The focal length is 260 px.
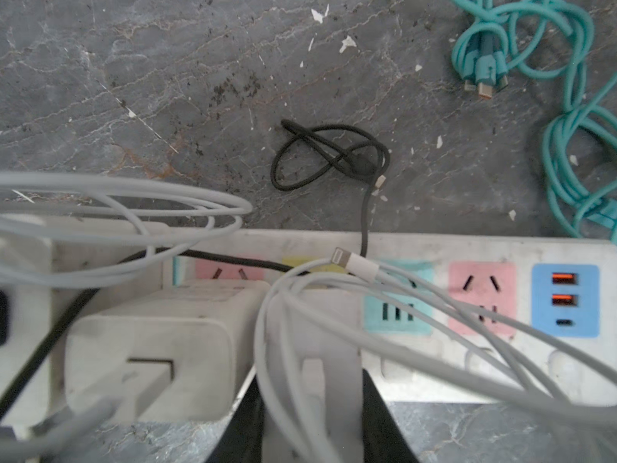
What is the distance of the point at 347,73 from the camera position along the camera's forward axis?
0.525 feet

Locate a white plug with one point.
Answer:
(314, 380)

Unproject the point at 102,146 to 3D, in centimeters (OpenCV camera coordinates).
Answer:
(-12.6, -4.9, 16.2)

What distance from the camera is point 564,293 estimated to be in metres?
0.13

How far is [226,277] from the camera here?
0.13m

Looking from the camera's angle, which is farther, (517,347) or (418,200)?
(418,200)

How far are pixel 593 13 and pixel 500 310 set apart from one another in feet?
0.62

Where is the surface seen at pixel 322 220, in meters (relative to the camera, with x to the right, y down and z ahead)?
(0.008, -0.006, 0.159)

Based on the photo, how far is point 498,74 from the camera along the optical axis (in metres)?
0.14

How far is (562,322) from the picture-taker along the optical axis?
0.13 m

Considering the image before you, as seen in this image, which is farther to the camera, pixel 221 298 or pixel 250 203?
pixel 250 203

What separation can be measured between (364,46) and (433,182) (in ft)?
0.30

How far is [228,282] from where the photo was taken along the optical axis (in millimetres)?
122

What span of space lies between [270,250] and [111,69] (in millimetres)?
148

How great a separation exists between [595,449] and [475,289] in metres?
0.13

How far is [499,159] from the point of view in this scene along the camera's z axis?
15.8 cm

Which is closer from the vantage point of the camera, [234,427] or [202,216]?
[234,427]

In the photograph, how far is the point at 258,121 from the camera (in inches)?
6.32
